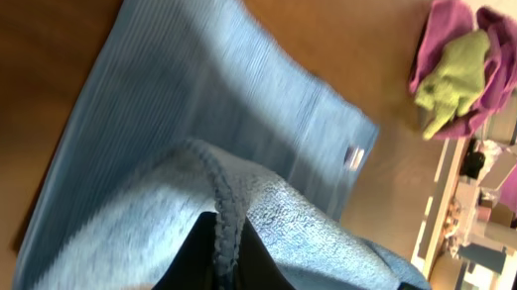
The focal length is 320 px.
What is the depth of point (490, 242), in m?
1.338
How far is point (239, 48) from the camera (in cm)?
18.1
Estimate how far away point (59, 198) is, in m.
0.124
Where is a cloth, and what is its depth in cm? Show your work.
Location: (451, 87)
Endpoints: (434, 71), (476, 99)
Span in the image = sqrt((476 - 434)^2 + (99 - 71)^2) = 50 px
True span: about 6.1 cm
Distance from the camera = focal length * true span / span in the image = 320 * 6.1 / 50 = 39.0 cm
